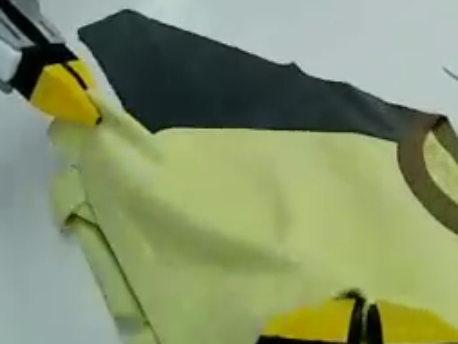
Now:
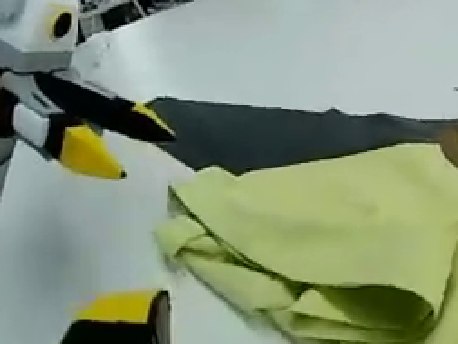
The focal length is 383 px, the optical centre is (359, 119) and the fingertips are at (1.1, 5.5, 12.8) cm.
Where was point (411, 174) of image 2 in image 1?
[350, 179]
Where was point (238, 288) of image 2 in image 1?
[109, 282]
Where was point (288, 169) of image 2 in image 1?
[213, 135]
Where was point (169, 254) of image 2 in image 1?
[60, 217]
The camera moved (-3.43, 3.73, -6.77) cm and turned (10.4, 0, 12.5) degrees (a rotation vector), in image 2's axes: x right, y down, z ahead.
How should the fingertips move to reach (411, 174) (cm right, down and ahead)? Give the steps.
Same point in image 1: (350, 179)
Lens distortion: small
With the camera's turn undone = (350, 179) rotated by (-10.4, 0, -12.5) degrees = (371, 253)
Shift in y = 253 − 174 = 79 px
Pixels from centre = 253 − 119 = 134 px
Depth = (focal length × move down − pixels from centre × move ahead) / shift = (383 × 3.73 − 134 × (-6.77)) / 79 = (1428.59 − (-907.18)) / 79 = 2335.77 / 79 = 29.6 cm
Right of the camera = (x − centre x) × depth / focal length = (411 − 359) × 29.6 / 383 = 4.0 cm
Down from the camera = (y − centre y) × depth / focal length = (174 − 119) × 29.6 / 383 = 4.3 cm
From the fingertips = (right, down, depth) − fingertips = (4.0, 4.3, 29.6) − (1.1, 5.5, 12.8) = (2.9, -1.2, 16.8) cm
If I closed now, would that point be between the fingertips? no
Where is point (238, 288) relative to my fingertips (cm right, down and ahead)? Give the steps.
Same point in image 1: (109, 282)
Lens distortion: too large to triangulate
Depth ≈ 20.8 cm
Right of the camera ≈ -7.4 cm
Down from the camera ≈ 10.3 cm
From the fingertips = (right, down, depth) − fingertips = (-7.4, 10.3, 20.8) − (1.1, 5.5, 12.8) = (-8.5, 4.8, 8.0) cm
If I closed now, would that point be between the fingertips? no
